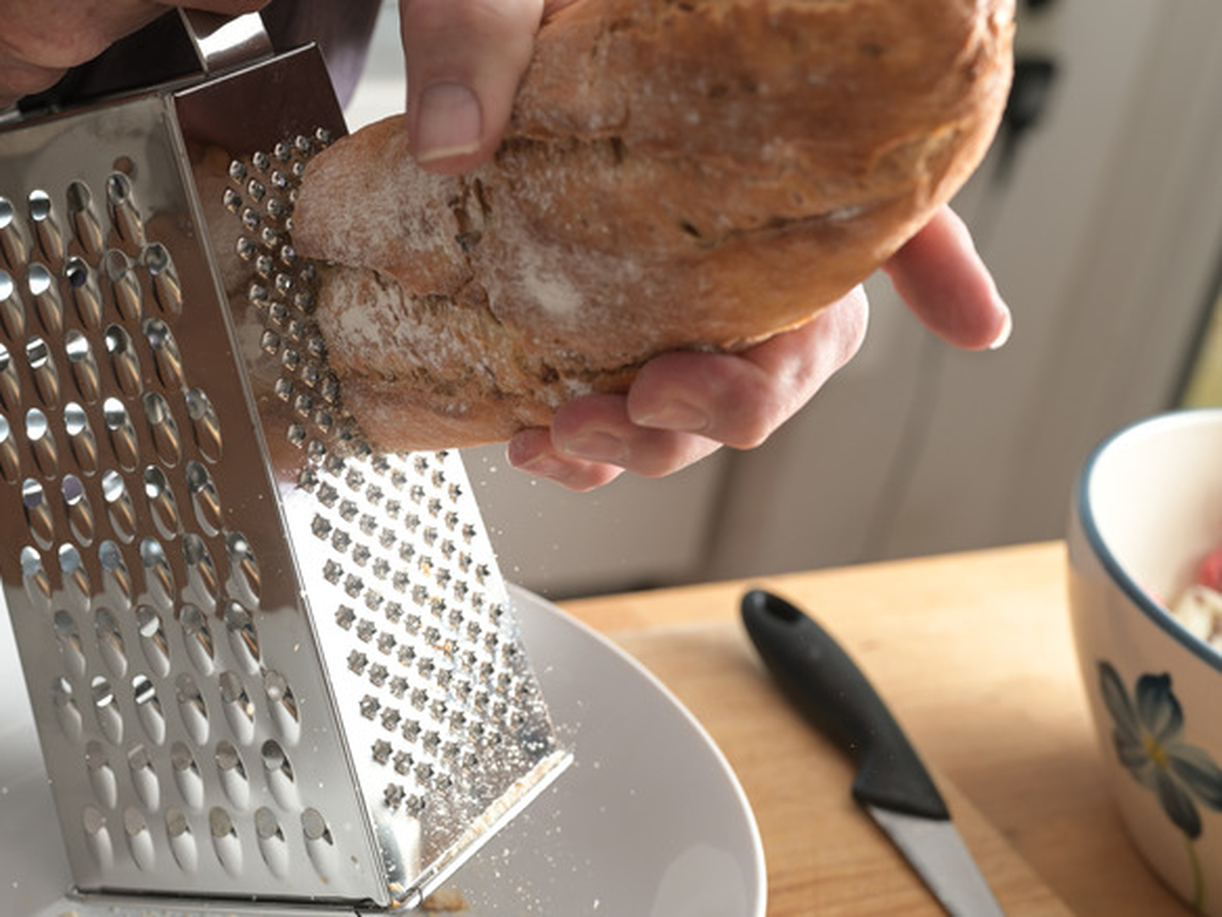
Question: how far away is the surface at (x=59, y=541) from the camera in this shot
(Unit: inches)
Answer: I'd say 18.8 in.

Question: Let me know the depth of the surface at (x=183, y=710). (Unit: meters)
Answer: About 0.484 m.

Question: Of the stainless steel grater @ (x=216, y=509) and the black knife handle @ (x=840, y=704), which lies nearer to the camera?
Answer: the stainless steel grater

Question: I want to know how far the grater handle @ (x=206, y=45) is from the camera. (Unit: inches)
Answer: It's roughly 17.0 in from the lens.

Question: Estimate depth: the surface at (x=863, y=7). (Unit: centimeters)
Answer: Estimated at 34.1 cm.

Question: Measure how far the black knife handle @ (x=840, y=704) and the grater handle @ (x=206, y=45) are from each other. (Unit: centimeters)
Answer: Close to 30.6 cm.

